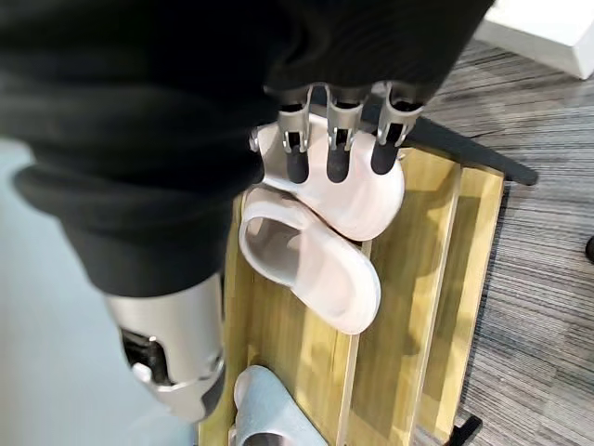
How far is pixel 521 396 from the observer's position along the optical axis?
53.4 centimetres

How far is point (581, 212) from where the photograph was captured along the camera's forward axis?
1.551ft

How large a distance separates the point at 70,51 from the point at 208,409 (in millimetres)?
75

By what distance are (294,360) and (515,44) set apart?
61.1cm

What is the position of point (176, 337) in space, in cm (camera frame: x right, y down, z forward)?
(-2.0, 1.9, 5.5)

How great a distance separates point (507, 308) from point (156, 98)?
69.8 centimetres

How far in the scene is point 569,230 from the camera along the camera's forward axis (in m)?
0.485

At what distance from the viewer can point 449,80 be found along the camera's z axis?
63.0 cm

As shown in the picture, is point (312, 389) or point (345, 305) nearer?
point (345, 305)

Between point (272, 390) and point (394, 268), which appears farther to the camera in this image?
point (394, 268)

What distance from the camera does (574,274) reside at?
47.9 centimetres

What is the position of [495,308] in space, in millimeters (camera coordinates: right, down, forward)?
(416, 144, 570)

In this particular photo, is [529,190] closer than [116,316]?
No

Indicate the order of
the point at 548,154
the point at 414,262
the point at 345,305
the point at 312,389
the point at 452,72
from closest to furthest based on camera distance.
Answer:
the point at 345,305, the point at 312,389, the point at 414,262, the point at 548,154, the point at 452,72

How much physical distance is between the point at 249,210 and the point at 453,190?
10.60 inches

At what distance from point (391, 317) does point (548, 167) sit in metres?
0.388

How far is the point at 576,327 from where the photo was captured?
0.476 m

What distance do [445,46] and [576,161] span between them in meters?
0.617

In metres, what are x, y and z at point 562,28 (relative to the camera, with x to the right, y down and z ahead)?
(0.382, -0.283, 0.384)

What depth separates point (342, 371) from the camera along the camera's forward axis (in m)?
0.311

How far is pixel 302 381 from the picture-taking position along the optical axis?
362mm

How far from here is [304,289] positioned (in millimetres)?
309

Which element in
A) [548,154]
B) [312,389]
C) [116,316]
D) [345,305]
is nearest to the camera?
[116,316]
